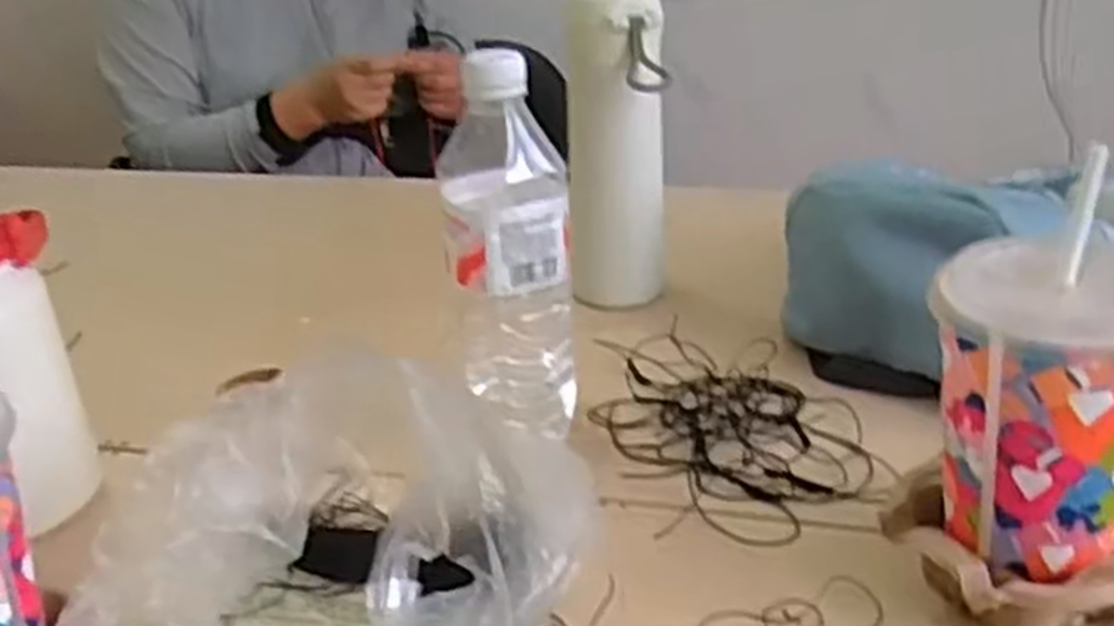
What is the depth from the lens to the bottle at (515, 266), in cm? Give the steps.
Opposite edges: (495, 47), (523, 427)
Actual span parallel to the image plane ≈ 21.2 cm
Span in the image = √((523 − 495)² + (427 − 47)²) = 381 px
Focal length ≈ 1080 px
Distance from the camera = focal length × actual span / span in the image = 1080 × 21.2 / 381 = 60.1 cm
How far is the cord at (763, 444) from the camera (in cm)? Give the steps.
Opposite edges: (595, 339), (876, 503)
Actual span parallel to the image plane ≈ 19.2 cm
Span in the image = √((876 − 595)² + (503 − 339)²) = 325 px
Distance from the camera = focal length × actual span / span in the image = 1080 × 19.2 / 325 = 63.8 cm
